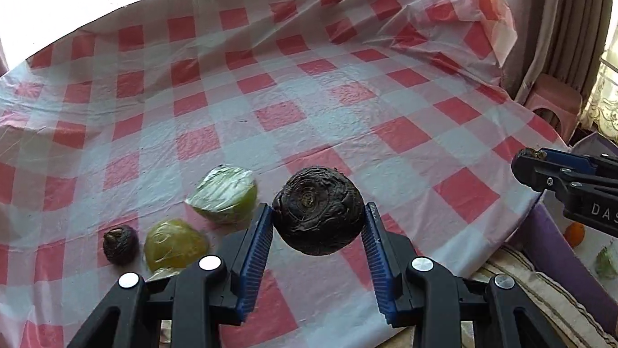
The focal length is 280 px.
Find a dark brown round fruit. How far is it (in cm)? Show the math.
Position in the image: (317, 206)
Edges: (287, 181), (349, 243)
Apparent size = √((349 − 287)² + (243 − 181)²) = 88 px
Actual size ≈ 3.9 cm
Distance = focal length × actual size ÷ apparent size = 280 × 3.9 ÷ 88 = 12.4 cm
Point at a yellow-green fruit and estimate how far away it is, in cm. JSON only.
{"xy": [174, 243], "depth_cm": 19.1}
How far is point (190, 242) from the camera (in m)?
0.201
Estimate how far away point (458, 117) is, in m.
0.352
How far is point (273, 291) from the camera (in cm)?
19.0
